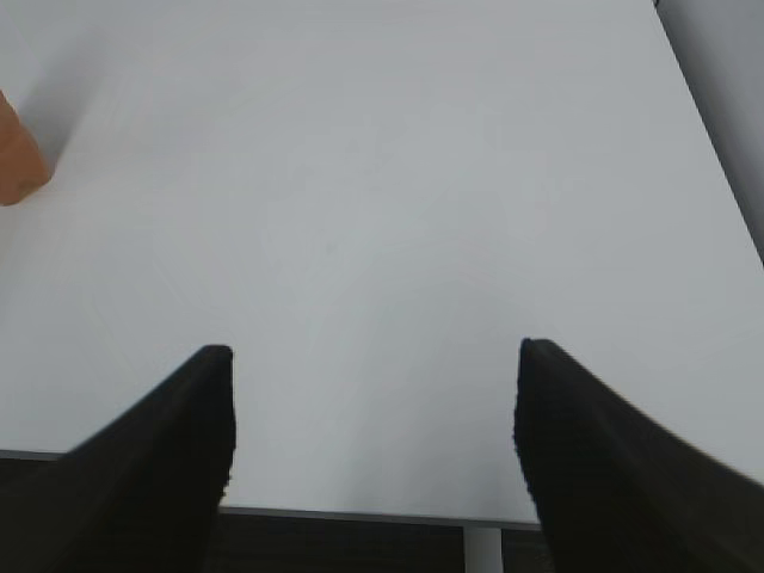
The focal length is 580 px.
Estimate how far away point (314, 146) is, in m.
0.481
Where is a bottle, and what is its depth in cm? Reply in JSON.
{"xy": [19, 161], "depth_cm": 39.4}
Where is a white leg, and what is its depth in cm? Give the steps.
Pixel: (482, 548)
Endpoints: (465, 549), (501, 548)
Size in the image = √((501 - 465)² + (549 - 548)²) = 36 px
Actual size ≈ 2.2 cm
Distance = focal length · actual size / size in the image = 580 · 2.2 / 36 = 35.4 cm
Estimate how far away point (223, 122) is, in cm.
49.3
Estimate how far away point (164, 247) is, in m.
0.419
